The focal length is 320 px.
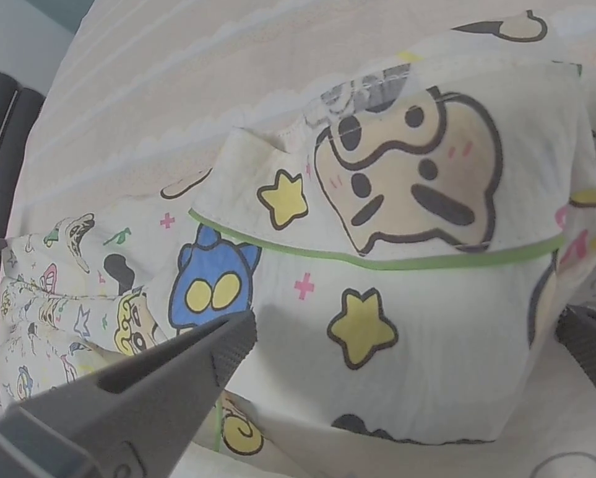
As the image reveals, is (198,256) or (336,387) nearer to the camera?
(336,387)

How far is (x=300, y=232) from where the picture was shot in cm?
11.6

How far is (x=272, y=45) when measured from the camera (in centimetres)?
16.5

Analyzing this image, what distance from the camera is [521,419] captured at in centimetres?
7.7

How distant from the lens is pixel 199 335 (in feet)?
0.286

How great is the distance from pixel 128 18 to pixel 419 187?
463 millimetres

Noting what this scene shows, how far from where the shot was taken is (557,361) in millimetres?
73

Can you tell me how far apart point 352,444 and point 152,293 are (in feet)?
0.312

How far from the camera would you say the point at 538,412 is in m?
0.074

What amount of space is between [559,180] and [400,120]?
3.9cm

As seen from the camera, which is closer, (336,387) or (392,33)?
(336,387)

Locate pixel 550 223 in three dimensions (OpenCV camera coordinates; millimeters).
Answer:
(53, -1, 55)

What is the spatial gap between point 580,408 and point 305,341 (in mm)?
84

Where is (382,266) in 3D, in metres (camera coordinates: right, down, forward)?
(0.021, 0.007, 0.081)

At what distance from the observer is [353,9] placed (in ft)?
0.445

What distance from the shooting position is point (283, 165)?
0.128 metres

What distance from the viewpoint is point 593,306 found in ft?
0.223

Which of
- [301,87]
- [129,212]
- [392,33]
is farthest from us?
[129,212]

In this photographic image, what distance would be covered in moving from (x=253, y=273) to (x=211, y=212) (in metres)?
0.030

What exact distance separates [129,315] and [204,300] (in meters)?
0.051

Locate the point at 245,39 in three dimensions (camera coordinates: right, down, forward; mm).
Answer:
(-40, -120, 181)

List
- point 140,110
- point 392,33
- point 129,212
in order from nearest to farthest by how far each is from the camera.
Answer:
point 392,33, point 129,212, point 140,110

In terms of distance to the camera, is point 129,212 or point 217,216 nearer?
point 217,216
